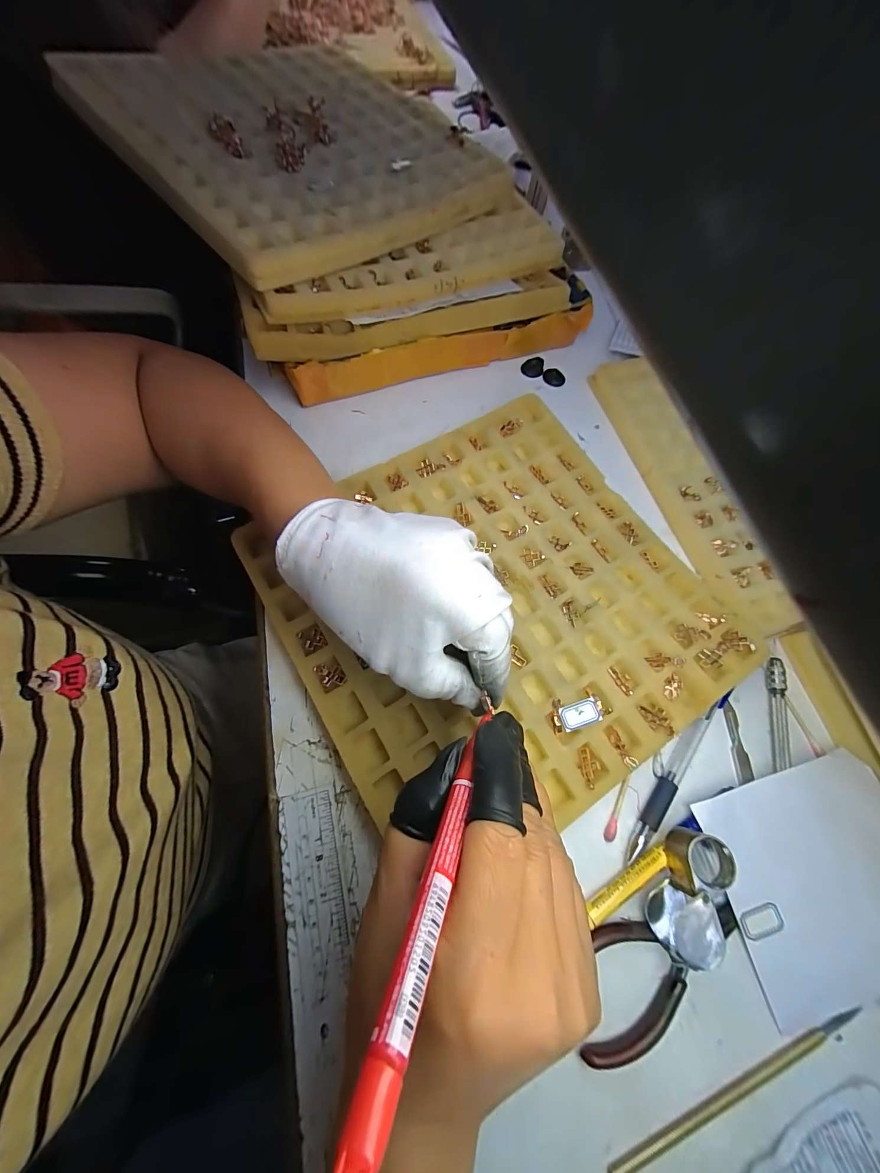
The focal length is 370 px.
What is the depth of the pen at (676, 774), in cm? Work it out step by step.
Edges: (720, 698), (631, 863)
Physical span across the view ~ 11.6 cm
Apparent span = sqrt((720 - 631)**2 + (863 - 698)**2) = 187 px
Depth = focal length * physical span / apparent span = 370 * 11.6 / 187 = 23.0 cm
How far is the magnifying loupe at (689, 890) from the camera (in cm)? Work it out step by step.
Edges: (702, 832), (683, 966)
Physical span across the view ~ 7.0 cm
Apparent span = sqrt((702 - 683)**2 + (966 - 832)**2) = 135 px
Depth = focal length * physical span / apparent span = 370 * 7.0 / 135 = 19.2 cm
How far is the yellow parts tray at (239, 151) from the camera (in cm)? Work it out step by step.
Edges: (48, 57), (511, 189)
Physical span across the view ~ 39.3 cm
Apparent span = sqrt((511 - 48)**2 + (189 - 57)**2) = 481 px
Depth = focal length * physical span / apparent span = 370 * 39.3 / 481 = 30.2 cm
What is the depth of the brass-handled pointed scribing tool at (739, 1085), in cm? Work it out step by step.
Edges: (615, 1172), (857, 1008)
Physical span across the view ~ 14.1 cm
Apparent span = sqrt((857 - 615)**2 + (1172 - 1008)**2) = 292 px
Depth = focal length * physical span / apparent span = 370 * 14.1 / 292 = 17.9 cm
